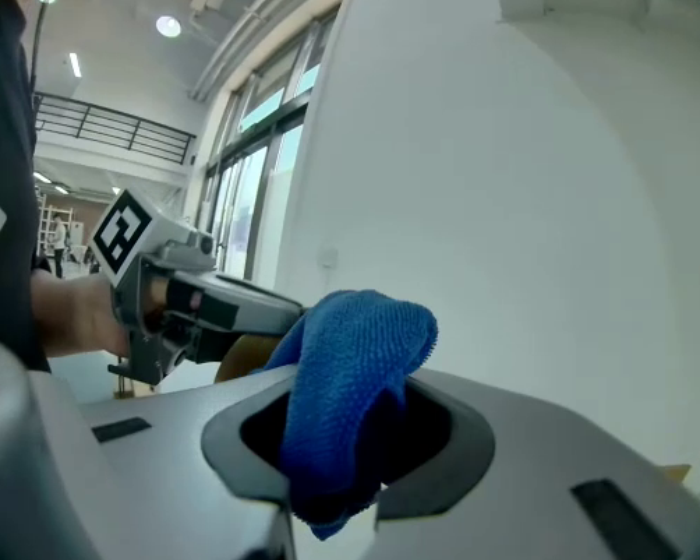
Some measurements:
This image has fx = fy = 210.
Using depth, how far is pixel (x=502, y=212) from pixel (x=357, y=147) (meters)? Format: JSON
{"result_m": 0.660}
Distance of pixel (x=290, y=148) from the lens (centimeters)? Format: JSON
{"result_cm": 172.5}
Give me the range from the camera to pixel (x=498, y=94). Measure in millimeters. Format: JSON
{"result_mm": 472}
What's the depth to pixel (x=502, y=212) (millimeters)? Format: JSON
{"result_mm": 519}
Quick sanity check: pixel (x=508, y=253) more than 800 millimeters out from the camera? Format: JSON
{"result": false}
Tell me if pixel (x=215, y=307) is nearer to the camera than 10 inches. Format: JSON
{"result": true}
